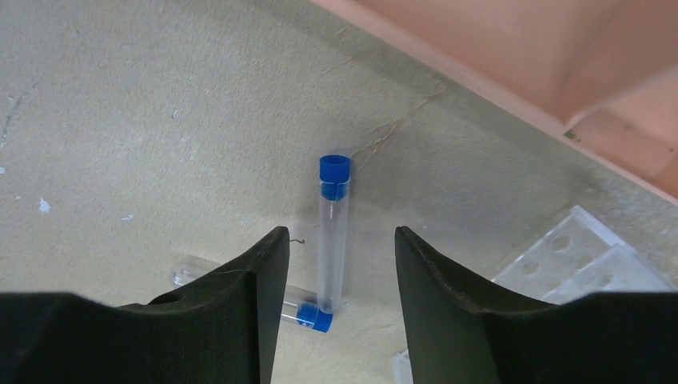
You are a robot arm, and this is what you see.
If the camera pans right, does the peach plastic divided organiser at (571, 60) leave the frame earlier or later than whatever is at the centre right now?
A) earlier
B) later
B)

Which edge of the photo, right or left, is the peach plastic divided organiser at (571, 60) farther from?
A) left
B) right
A)

